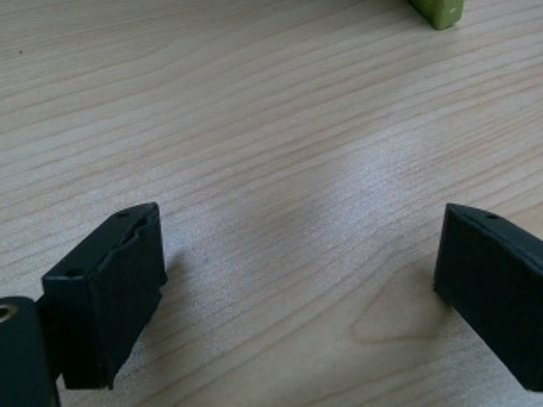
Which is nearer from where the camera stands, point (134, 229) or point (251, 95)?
point (134, 229)

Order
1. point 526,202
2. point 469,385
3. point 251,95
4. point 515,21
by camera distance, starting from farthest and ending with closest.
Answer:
1. point 515,21
2. point 251,95
3. point 526,202
4. point 469,385

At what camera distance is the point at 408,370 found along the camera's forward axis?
0.09 m

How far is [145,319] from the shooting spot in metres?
0.08

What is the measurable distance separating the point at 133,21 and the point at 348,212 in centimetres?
12.5

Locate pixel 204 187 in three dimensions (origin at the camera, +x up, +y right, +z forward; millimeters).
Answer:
(5, -21, 117)

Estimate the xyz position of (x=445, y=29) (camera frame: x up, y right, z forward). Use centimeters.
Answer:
(7.3, 7.3, 15.5)

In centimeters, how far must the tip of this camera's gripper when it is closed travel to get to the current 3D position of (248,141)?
3.5

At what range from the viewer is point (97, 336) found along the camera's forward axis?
0.212 feet

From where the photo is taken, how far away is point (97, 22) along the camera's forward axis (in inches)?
6.15

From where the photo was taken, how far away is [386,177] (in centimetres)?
11.9

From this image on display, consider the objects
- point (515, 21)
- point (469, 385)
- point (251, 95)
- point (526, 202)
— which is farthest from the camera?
point (515, 21)

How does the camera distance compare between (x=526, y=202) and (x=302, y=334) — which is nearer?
(x=302, y=334)

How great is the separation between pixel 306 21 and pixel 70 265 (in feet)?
0.45

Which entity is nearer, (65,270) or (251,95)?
(65,270)

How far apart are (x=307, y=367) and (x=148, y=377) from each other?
1.56 inches

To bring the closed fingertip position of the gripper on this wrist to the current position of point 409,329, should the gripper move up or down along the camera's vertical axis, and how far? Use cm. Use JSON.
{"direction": "down", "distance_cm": 2.5}

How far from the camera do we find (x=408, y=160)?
12.3cm

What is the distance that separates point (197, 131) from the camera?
0.13 metres

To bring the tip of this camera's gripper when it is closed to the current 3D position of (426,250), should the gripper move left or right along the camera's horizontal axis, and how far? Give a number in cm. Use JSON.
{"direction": "right", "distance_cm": 3.8}

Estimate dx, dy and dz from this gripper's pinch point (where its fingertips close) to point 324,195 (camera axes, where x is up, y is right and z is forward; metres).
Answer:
(0.010, 0.009, 0.002)

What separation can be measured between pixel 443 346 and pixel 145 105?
0.400ft

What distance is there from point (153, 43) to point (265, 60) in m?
0.05

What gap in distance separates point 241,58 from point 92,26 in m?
0.07

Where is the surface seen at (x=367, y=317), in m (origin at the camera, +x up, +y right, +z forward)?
(-0.030, 0.025, 0.098)

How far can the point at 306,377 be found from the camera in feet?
0.30

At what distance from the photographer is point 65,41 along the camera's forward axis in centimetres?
15.0
